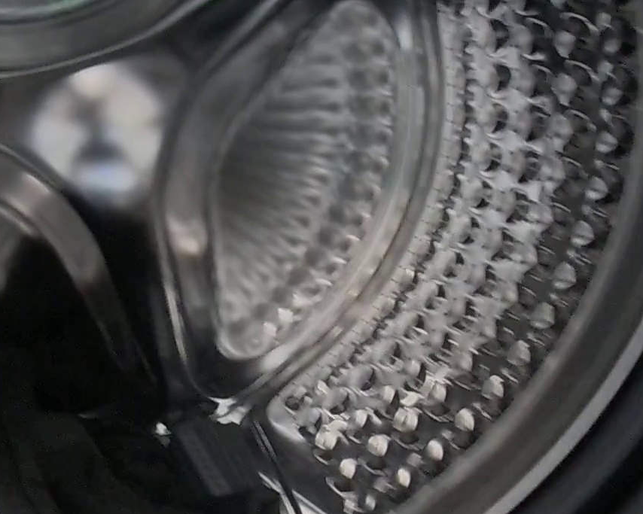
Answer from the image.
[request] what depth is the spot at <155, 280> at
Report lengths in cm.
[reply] around 24.2 cm
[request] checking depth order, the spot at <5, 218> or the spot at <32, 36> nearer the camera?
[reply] the spot at <32, 36>
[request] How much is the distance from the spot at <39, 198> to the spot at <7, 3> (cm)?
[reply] around 11.3 cm
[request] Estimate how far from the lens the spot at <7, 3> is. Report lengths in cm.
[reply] around 15.0 cm
